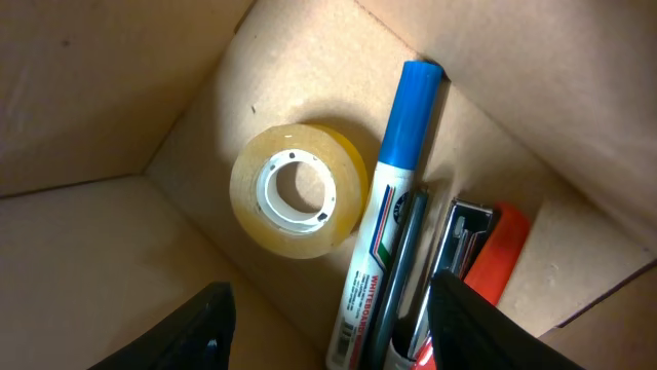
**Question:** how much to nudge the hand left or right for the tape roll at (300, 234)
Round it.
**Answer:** 1 centimeter left

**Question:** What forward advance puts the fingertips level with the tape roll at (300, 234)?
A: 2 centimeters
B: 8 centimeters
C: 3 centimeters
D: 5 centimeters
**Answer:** D: 5 centimeters

